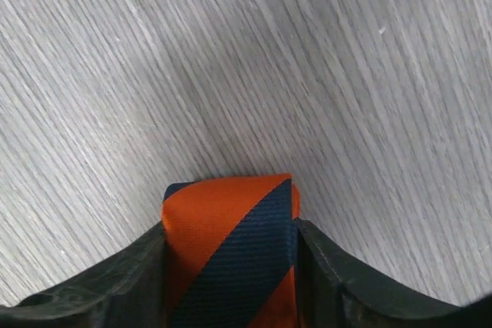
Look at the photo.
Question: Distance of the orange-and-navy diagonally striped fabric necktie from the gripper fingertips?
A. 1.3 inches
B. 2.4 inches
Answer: A.

